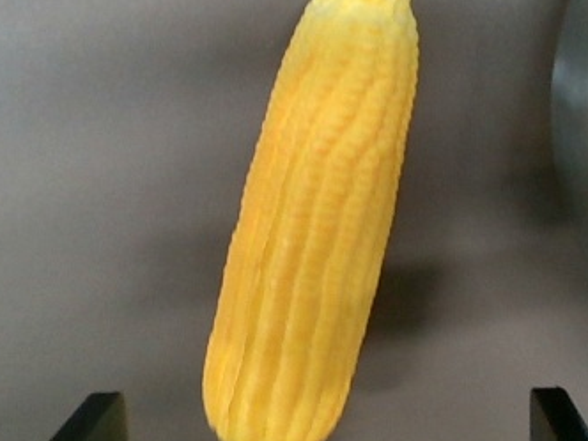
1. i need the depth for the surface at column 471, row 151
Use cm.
23.1
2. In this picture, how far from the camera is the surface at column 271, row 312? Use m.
0.215
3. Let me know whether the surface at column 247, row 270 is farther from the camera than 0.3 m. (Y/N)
N
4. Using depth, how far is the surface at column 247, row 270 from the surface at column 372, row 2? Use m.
0.090
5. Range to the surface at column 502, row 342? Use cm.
25.5
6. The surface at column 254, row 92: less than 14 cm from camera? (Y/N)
N
